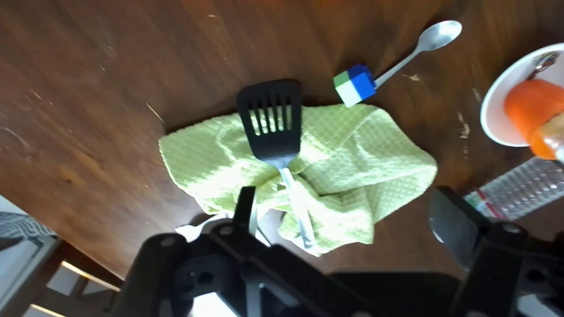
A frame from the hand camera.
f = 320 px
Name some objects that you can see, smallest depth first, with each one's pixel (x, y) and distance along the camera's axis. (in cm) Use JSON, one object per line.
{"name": "silver spoon", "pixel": [440, 34], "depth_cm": 37.0}
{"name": "silver spoon", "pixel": [546, 60], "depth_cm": 38.3}
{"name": "orange object", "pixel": [530, 104], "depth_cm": 38.5}
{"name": "blue toy block", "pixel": [354, 85], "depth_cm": 38.7}
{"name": "white bowl", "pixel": [495, 123], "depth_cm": 42.5}
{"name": "black slotted spatula", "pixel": [270, 112], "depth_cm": 42.7}
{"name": "light green cloth", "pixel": [354, 167], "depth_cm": 46.8}
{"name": "clear plastic bottle", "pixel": [537, 182], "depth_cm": 47.4}

